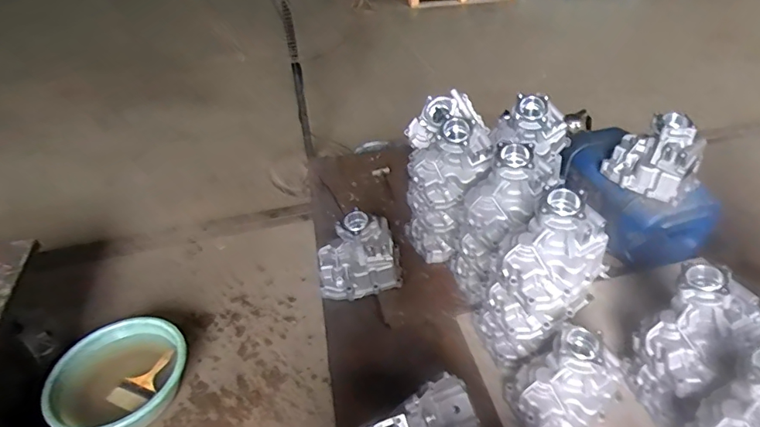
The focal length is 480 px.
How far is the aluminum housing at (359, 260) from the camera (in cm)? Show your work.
Opposite edges: (355, 208), (355, 300)
True span ≈ 26.1 cm
Span in pixels = 300 - 208 = 92 px
Depth = focal length * true span / span in pixels = 480 * 26.1 / 92 = 136.2 cm
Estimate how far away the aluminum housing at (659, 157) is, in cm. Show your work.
Opposite edges: (684, 114), (623, 188)
True span ≈ 27.2 cm
Span in pixels = sqrt((684 - 623)^2 + (188 - 114)^2) = 96 px
Depth = focal length * true span / span in pixels = 480 * 27.2 / 96 = 136.0 cm
